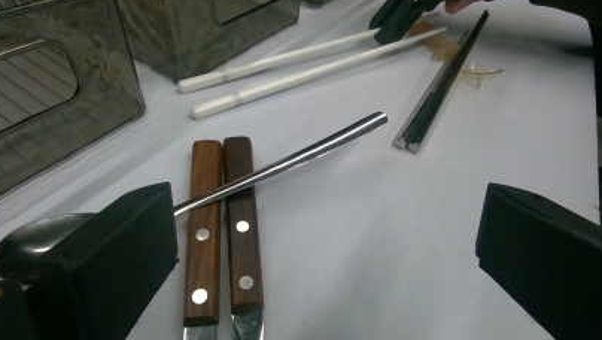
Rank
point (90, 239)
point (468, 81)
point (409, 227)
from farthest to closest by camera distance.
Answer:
1. point (468, 81)
2. point (409, 227)
3. point (90, 239)

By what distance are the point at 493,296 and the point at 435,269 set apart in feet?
0.095

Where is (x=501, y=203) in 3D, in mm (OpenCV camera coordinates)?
(48, 8, 78)

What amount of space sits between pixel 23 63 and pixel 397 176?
256mm

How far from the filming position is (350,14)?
33.7 cm

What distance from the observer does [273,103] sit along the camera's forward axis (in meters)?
0.229

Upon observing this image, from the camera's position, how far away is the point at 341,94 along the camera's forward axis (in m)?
0.245

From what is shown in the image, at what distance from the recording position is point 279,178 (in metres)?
0.186

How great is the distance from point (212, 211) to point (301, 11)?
10.03 inches

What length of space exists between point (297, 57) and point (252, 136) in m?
0.095

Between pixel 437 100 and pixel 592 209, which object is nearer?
pixel 592 209

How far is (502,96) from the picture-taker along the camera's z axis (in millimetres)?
272

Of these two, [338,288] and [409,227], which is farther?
[409,227]

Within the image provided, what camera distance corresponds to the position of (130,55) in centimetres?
17.7

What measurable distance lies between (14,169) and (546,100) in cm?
37.2

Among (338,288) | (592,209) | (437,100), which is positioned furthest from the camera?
(437,100)

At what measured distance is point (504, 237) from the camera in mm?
77

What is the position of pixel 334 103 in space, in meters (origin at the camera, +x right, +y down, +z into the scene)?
(0.024, -0.048, 0.237)

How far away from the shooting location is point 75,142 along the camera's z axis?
0.173 meters

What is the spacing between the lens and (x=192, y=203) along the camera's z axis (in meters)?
0.154

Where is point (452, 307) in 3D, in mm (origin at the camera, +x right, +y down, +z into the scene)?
(70, 64, 149)

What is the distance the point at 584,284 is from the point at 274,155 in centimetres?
15.5
